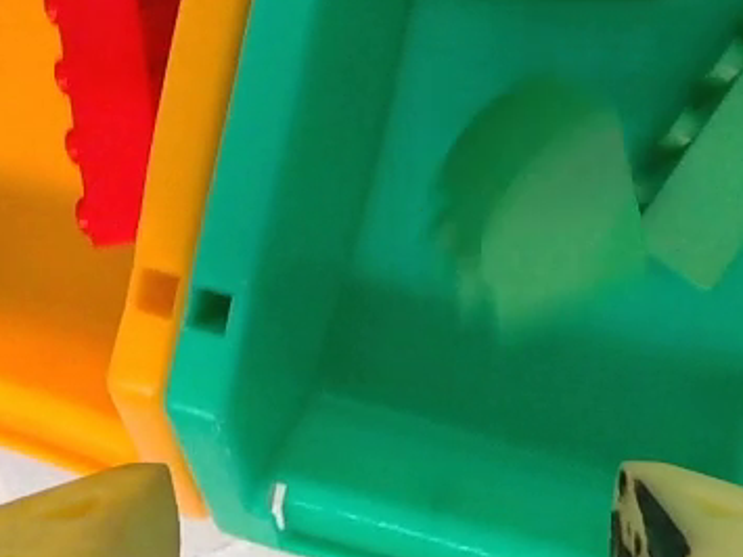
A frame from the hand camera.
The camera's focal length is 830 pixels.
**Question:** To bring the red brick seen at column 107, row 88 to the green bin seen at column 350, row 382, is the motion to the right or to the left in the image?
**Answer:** right

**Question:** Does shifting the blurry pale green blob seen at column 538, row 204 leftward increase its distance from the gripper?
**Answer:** nope

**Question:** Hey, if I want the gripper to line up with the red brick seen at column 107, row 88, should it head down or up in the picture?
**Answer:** up

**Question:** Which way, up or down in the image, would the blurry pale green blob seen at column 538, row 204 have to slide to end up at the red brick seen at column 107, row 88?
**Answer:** up

